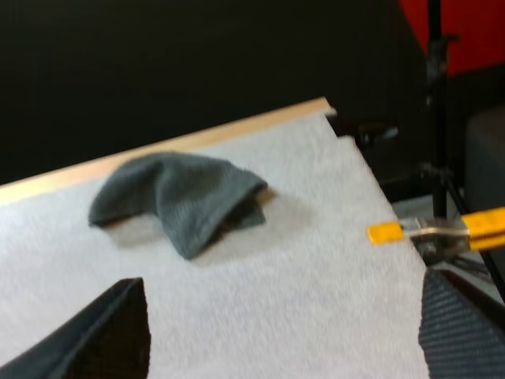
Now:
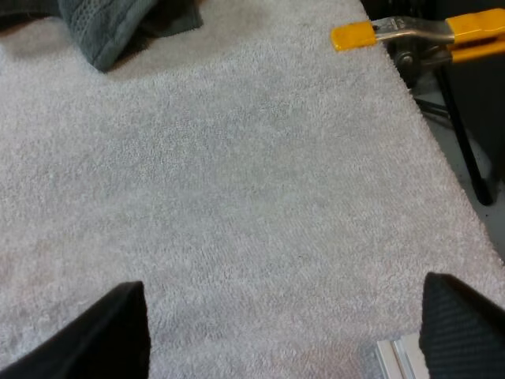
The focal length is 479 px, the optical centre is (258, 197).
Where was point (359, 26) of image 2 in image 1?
[389, 225]
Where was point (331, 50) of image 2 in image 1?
[368, 244]
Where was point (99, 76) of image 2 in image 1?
[184, 263]
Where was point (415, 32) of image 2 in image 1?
[435, 230]
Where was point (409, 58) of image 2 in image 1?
[434, 249]
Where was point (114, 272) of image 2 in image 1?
out of view
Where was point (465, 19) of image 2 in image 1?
[477, 217]
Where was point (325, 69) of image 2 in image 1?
[364, 259]
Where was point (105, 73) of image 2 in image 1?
[189, 260]
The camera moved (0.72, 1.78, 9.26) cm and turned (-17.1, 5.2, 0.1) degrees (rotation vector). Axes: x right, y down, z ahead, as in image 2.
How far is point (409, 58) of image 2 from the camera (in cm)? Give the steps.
In image 1: (434, 249)
Lens distortion: small
Corrected for the turn = (434, 249) rotated by (17.1, -5.2, -0.1) degrees = (388, 105)
Disparity in y = 105 − 58 = 47 px
Pixels from centre = 105 − 197 = -92 px
Depth = (focal length × move down − pixels from centre × move ahead) / disparity = (479 × 1.78 − (-92) × 9.26) / 47 = (852.62 − (-851.92)) / 47 = 1704.54 / 47 = 36.3 cm
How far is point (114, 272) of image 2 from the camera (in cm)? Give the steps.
In image 1: out of view, so can't triangulate
Estimated depth ≈ 28.8 cm
